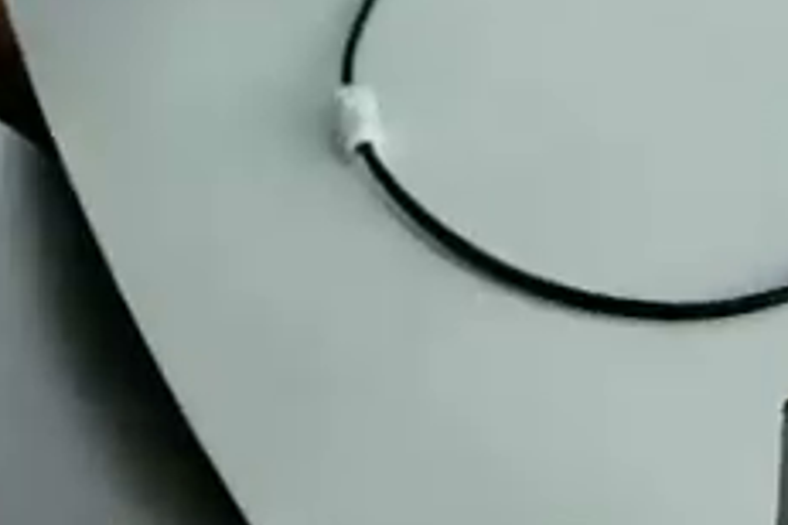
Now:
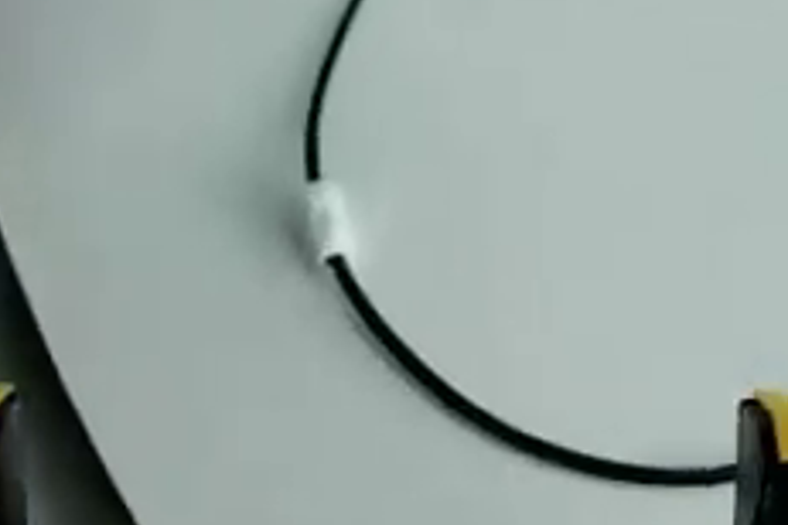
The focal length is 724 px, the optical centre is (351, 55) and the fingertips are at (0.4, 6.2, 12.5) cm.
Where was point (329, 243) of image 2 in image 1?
[359, 134]
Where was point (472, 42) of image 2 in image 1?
out of view
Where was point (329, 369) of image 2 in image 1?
[358, 238]
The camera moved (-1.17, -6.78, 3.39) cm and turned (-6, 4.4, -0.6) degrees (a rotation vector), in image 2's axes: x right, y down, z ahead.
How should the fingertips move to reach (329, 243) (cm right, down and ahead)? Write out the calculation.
Same point in image 1: (359, 134)
Lens distortion: small
With the camera's turn undone = (359, 134) rotated by (6, -4.4, 0.6) degrees = (303, 58)
Disparity in y = 58 - 243 = -185 px
Pixels from centre = 58 - 55 = 3 px
Depth = (focal length * move down - pixels from centre * move ahead) / disparity = (724 * (-6.78) - 3 * 3.39) / (-185) = (-4908.72 - 10.17) / (-185) = -4918.89 / (-185) = 26.6 cm
Right of the camera ≈ -0.8 cm
Down from the camera ≈ 7.1 cm
Offset = (right, down, depth) - fingertips = (-0.8, 7.1, 26.6) - (0.4, 6.2, 12.5) = (-1.2, 0.9, 14.1) cm
Between the fingers? no
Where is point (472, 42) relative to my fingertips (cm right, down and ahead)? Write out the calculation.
Same point in image 1: out of view, so can't triangulate
Depth by eye ≈ 34.5 cm
Right of the camera = (x - centre x) * depth / focal length = (472 - 351) * 34.5 / 724 = 5.8 cm
Down from the camera = (y - centre y) * depth / focal length = (42 - 55) * 34.5 / 724 = -0.6 cm
Offset = (right, down, depth) - fingertips = (5.8, -0.6, 34.5) - (0.4, 6.2, 12.5) = (5.4, -6.8, 22.0) cm
Between the fingers? no
